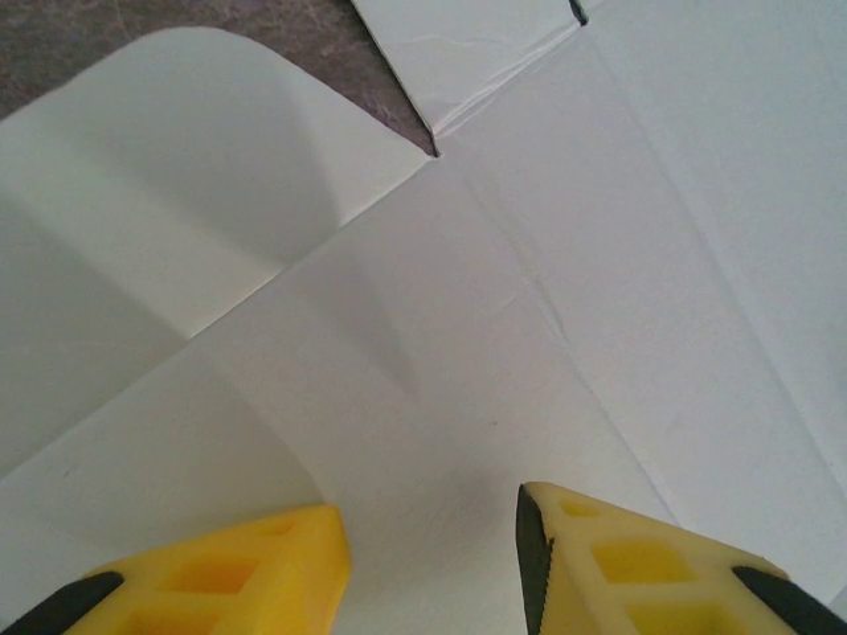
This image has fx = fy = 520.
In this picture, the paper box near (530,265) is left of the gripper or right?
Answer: right
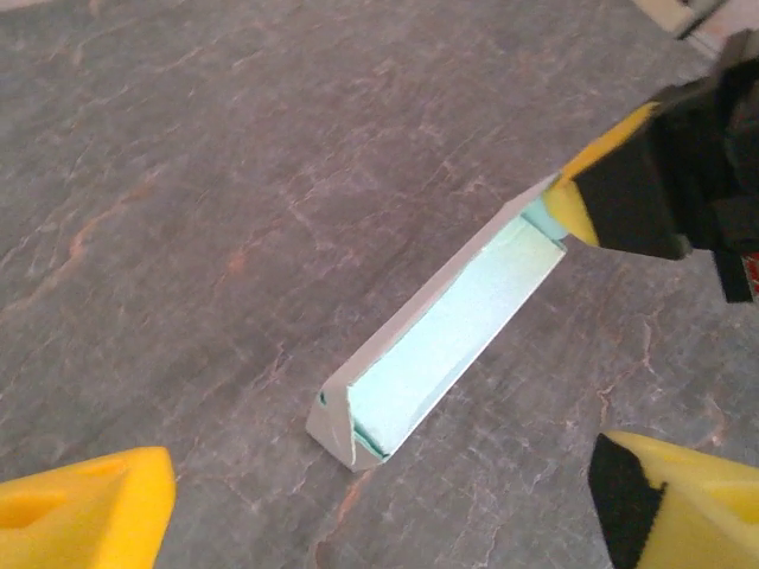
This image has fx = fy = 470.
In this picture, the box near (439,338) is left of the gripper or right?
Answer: right
